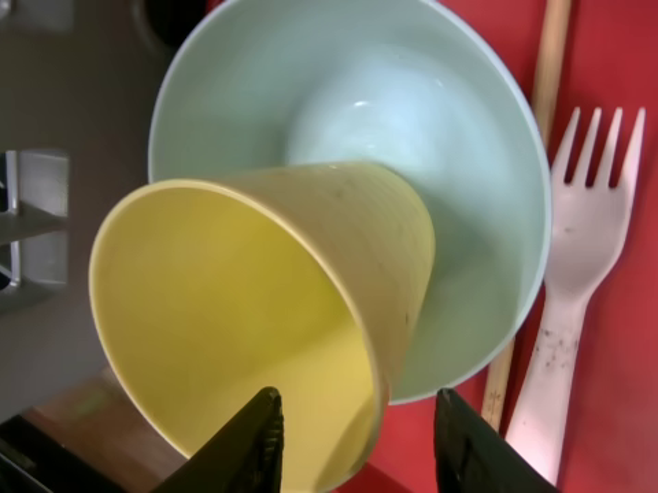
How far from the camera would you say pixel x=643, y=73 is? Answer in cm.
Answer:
11.7
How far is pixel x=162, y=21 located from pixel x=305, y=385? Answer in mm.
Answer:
131
